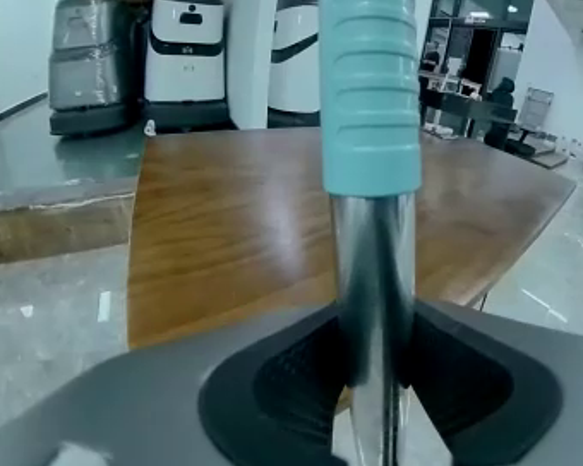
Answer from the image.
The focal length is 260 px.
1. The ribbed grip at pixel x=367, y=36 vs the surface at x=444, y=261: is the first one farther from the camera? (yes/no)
no
